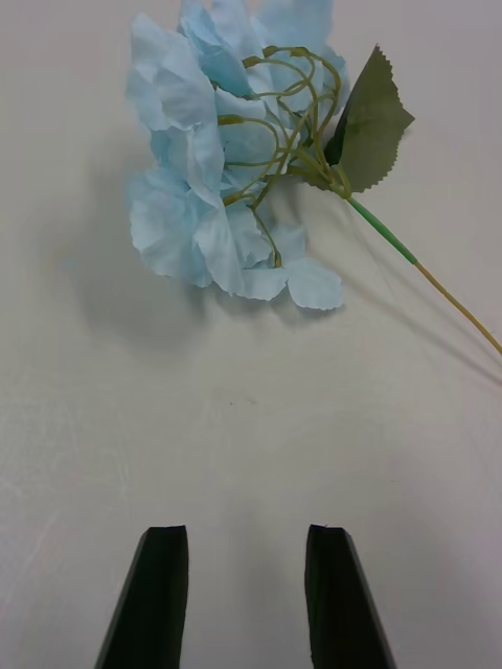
I'm trying to figure out if the spot at (133, 233) or the spot at (378, 372) is closer to the camera. Which? Reply in plain English.
The spot at (133, 233) is the nearer one.
Please report the distance between the lens and the spot at (50, 99). Reply in plain English.
0.239 m from the camera.
what depth is the spot at (100, 409) at
Reply in plain English.
It's roughly 0.175 m from the lens.
Which object lies further away from the lens, the spot at (217, 137) or the spot at (440, 27)? Reply in plain English.
Farther: the spot at (440, 27)
Report the depth value at the spot at (292, 624). Reply in plain English.
Roughly 0.157 m.
